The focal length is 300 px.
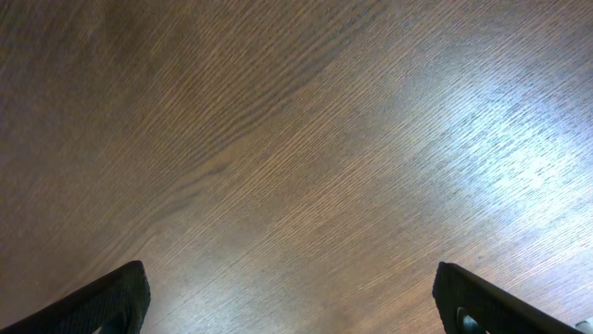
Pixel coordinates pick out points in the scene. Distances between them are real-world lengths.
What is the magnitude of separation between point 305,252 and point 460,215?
0.144m

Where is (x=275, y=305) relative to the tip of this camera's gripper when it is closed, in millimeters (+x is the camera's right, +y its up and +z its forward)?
(-19, -113, 221)

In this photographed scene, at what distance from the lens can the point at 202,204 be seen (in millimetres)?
268

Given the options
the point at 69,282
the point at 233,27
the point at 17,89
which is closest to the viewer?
the point at 233,27

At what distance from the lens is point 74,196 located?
270mm

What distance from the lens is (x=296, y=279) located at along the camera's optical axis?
300 mm

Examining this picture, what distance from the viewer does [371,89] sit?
22.3 cm

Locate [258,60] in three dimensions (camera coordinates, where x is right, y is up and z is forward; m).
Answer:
(-0.026, 0.076, 0.218)

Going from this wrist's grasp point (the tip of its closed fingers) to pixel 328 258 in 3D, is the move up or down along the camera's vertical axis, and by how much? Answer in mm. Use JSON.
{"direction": "down", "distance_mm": 54}

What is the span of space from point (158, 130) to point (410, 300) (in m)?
0.290

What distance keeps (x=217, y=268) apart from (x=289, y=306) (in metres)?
0.087

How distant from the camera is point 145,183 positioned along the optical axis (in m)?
0.262

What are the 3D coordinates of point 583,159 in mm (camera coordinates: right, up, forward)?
(233, 5, 239)

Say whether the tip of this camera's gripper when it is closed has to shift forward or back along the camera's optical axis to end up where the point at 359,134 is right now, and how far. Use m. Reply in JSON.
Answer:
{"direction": "forward", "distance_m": 0.143}

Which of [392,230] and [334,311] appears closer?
[392,230]

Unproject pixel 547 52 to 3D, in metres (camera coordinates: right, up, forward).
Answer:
(0.178, 0.079, 0.209)

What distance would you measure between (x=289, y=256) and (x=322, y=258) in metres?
0.032

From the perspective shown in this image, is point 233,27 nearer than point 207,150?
Yes

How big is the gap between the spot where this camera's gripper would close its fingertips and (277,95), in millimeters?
160

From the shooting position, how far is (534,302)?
30.3cm

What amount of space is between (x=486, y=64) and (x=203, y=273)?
30.5 centimetres

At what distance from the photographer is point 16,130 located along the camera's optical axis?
246 millimetres

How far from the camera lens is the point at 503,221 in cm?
26.5

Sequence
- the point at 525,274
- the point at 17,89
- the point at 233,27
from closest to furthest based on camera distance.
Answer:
the point at 233,27 < the point at 17,89 < the point at 525,274

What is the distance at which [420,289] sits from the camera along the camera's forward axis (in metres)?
0.301

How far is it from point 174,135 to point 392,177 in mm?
182

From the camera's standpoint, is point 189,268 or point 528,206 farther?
point 189,268
